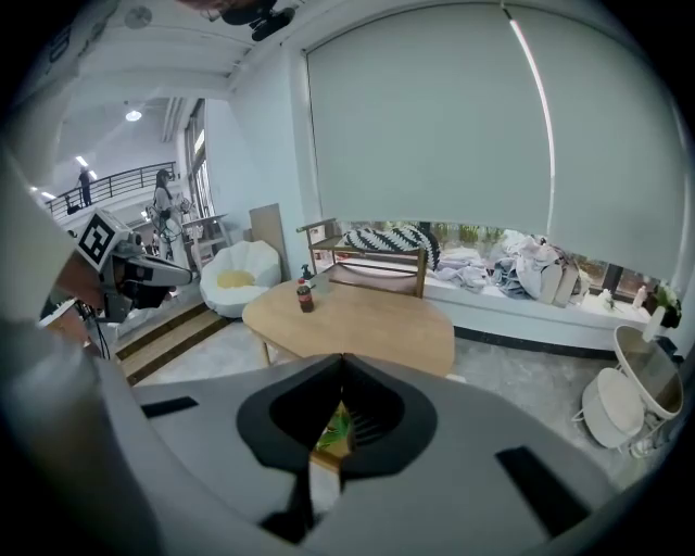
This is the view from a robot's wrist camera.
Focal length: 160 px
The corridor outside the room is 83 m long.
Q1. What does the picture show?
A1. A fisheye view from a gripper shows a bright room with a light wooden table holding a bottle, a flower-shaped white seat, a large window blind and piles of fabric on the sill.

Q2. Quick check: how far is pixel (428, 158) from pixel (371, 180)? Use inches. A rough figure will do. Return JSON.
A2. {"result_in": 17}

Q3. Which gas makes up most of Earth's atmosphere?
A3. Nitrogen

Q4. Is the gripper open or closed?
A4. The gripper is slightly open, with something visible between its jaws.

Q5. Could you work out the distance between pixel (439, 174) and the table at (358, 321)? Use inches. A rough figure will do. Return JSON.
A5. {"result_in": 40}

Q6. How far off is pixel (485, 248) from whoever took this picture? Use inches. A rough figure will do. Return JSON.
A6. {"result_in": 41}

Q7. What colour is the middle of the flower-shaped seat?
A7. The middle of the seat is yellow.

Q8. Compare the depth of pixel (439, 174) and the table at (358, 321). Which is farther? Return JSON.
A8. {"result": "pixel (439, 174)"}

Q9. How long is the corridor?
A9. The corridor is 83 m long.

